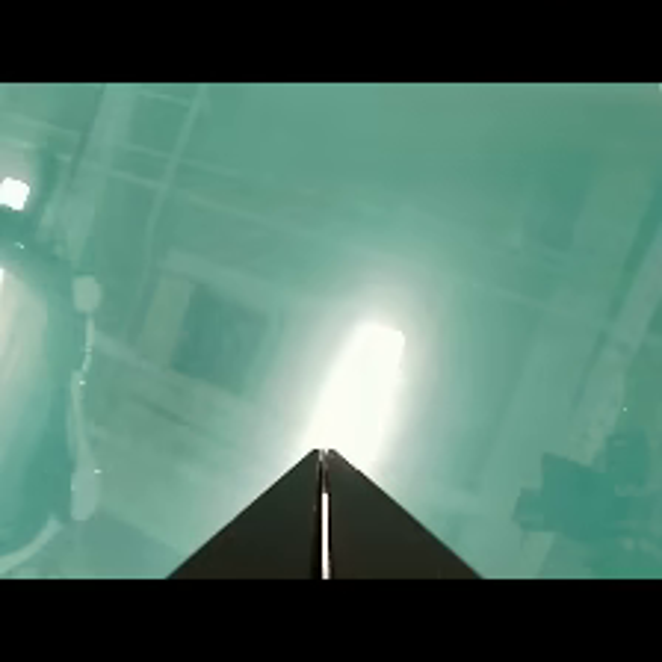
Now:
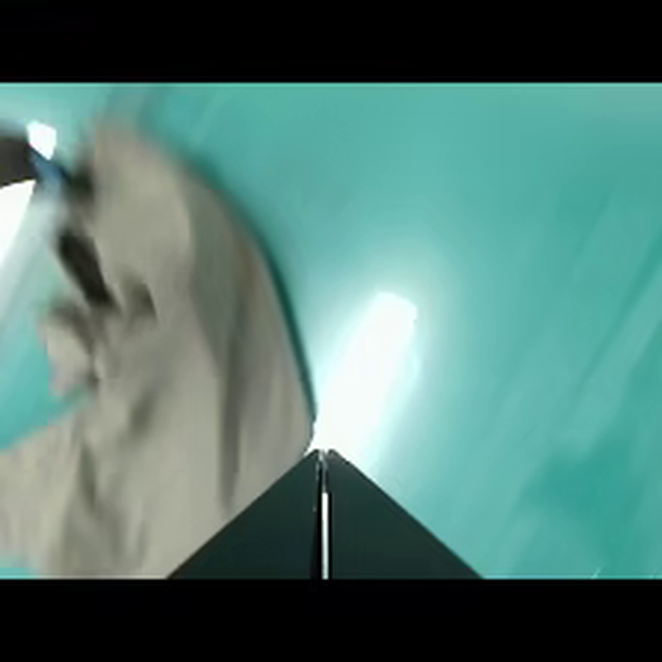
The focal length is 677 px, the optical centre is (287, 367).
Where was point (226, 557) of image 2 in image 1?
on the gripper
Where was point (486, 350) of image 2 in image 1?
[444, 368]
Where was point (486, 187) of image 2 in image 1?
[427, 192]
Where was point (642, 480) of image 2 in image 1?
[631, 499]
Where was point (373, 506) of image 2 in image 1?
on the gripper
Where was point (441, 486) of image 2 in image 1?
hidden
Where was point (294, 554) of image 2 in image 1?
on the gripper
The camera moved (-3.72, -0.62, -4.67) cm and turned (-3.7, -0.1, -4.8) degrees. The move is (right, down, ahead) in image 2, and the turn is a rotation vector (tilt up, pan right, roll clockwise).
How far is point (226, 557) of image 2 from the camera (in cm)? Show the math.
Match in image 1: it moves with the camera, so can't triangulate
Estimated depth ~ 11.0 cm
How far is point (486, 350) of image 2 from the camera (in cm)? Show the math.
Match in image 1: (444, 368)
Lens distortion: small
Corrected for the turn = (444, 368) rotated by (3.7, 0.1, 4.8) degrees = (447, 337)
Shift in x = 447 - 486 = -39 px
Pixels from centre = 447 - 287 = 160 px
Depth = (focal length * move right - pixels from centre * move ahead) / shift = (677 * (-3.72) - 160 * (-4.67)) / (-39) = (-2518.44 - (-747.2)) / (-39) = -1771.24 / (-39) = 45.4 cm
